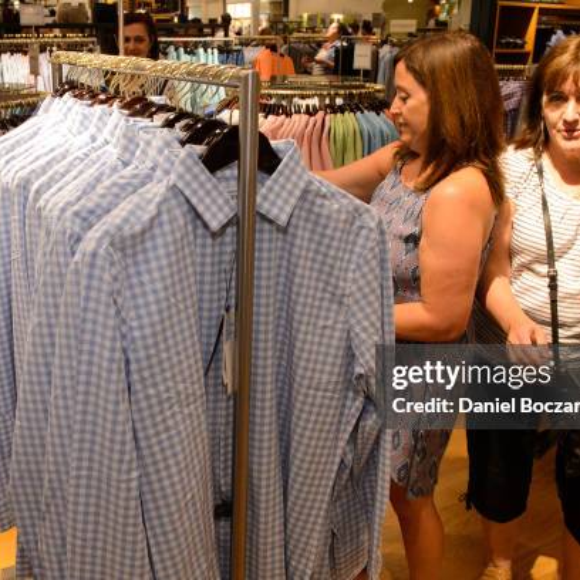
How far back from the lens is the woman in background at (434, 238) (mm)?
2220
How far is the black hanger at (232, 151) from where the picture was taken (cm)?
183.1
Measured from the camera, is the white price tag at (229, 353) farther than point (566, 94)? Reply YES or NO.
NO.
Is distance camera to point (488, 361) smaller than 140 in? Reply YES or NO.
YES.
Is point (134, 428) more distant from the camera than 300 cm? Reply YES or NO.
NO.
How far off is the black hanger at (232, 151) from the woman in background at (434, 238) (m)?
0.563
